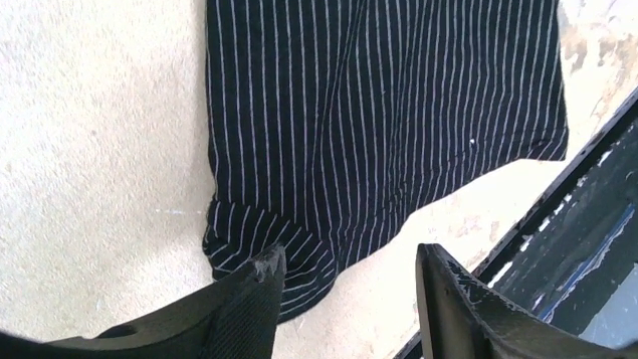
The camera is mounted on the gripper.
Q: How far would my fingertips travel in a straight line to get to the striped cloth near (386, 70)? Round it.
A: 9 centimetres.
